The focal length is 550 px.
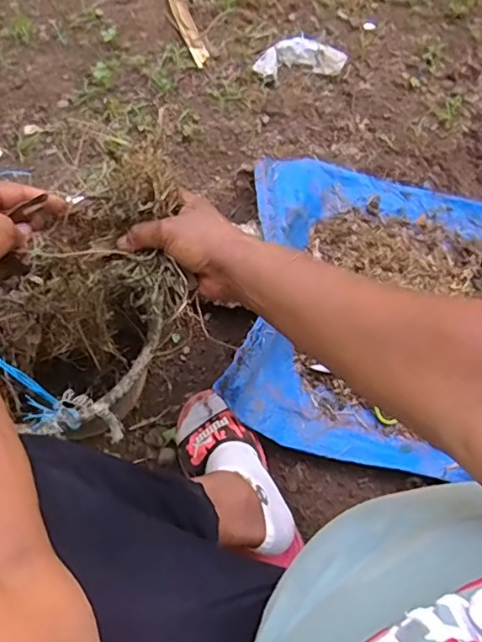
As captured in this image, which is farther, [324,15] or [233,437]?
[324,15]

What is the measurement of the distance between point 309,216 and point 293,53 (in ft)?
1.265

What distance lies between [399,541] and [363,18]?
3.696 feet

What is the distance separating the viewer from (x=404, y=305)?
12.78 inches

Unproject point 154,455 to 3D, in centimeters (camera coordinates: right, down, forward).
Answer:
(-11.7, 18.2, 73.7)

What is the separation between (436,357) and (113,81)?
0.903 meters

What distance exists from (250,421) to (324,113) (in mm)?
611

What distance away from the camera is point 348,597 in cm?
29.6

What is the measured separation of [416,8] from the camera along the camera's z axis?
118.4cm

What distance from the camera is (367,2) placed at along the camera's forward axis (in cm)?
116.9

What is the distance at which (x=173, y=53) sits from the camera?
3.427ft

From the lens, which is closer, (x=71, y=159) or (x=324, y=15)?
(x=71, y=159)

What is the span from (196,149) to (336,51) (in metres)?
0.360

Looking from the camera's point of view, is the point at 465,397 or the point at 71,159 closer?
the point at 465,397

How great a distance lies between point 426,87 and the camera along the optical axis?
3.465 feet

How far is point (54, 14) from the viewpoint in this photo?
1.126m

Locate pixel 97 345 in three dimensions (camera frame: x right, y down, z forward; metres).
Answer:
(-0.155, 0.027, 0.593)

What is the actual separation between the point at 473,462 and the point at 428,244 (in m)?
0.658

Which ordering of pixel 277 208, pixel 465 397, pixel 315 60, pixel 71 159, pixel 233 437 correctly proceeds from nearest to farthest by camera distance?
pixel 465 397 → pixel 233 437 → pixel 277 208 → pixel 71 159 → pixel 315 60

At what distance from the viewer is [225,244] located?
1.465 ft

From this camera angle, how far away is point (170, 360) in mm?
790

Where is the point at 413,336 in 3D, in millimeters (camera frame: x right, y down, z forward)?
(99, 9, 315)

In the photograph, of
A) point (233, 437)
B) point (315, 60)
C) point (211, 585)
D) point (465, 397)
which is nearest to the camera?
point (465, 397)
